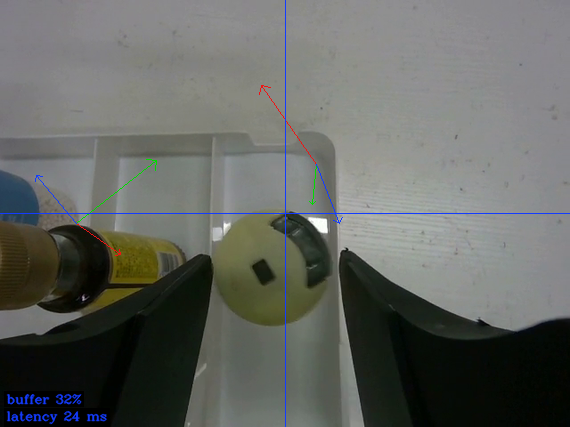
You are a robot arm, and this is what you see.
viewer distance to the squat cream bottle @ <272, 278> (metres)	0.136
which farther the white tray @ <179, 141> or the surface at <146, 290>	white tray @ <179, 141>
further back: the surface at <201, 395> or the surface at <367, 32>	surface at <367, 32>
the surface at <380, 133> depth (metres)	0.262
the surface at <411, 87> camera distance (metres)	0.267
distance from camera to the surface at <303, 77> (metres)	0.270
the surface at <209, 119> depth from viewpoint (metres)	0.267
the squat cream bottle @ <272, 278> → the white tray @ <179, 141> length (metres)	0.152
